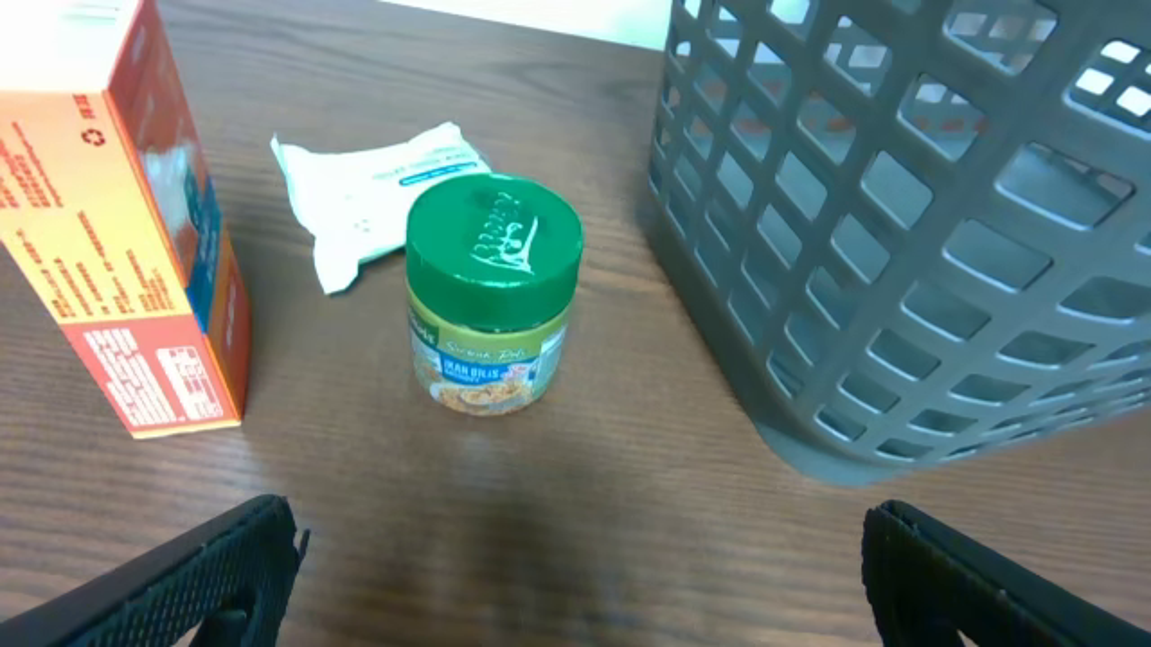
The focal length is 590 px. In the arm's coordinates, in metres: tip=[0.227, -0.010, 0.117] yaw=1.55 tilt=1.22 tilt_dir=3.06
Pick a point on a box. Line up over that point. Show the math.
Box: at (137, 270)
Spot straight below the gripper: below the image
Offset right in the image: about -0.124 m
Offset up in the image: about 0.087 m
Image right, in the arm's axes = (cos(yaw), sin(yaw)) = (cos(1.55), sin(1.55)) = (0.021, 1.000)
Image up, in the arm's axes = (-sin(yaw), cos(yaw)) = (-1.000, 0.021)
Move = offset right * image right + offset up * image up = -0.124 * (0.021, 1.000) + 0.087 * (-1.000, 0.021) = (-0.090, -0.122) m
New position = tip + move = (0.227, -0.010) + (-0.090, -0.122) = (0.137, -0.132) m
Distance to move = sqrt((-0.090)^2 + (-0.122)^2) = 0.152 m
Lined up to begin with (within 0.02 m)? 0.152 >= 0.02, so no
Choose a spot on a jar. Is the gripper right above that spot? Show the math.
Jar: at (490, 297)
Spot straight below the gripper: below the image
Offset right in the image: about -0.021 m
Offset up in the image: about 0.103 m
Image right, in the arm's axes = (cos(yaw), sin(yaw)) = (cos(1.55), sin(1.55)) = (0.021, 1.000)
Image up, in the arm's axes = (-sin(yaw), cos(yaw)) = (-1.000, 0.021)
Move = offset right * image right + offset up * image up = -0.021 * (0.021, 1.000) + 0.103 * (-1.000, 0.021) = (-0.103, -0.019) m
New position = tip + move = (0.227, -0.010) + (-0.103, -0.019) = (0.124, -0.029) m
Distance to move = sqrt((-0.103)^2 + (-0.019)^2) = 0.105 m
Lined up (within 0.02 m)? 0.105 >= 0.02, so no
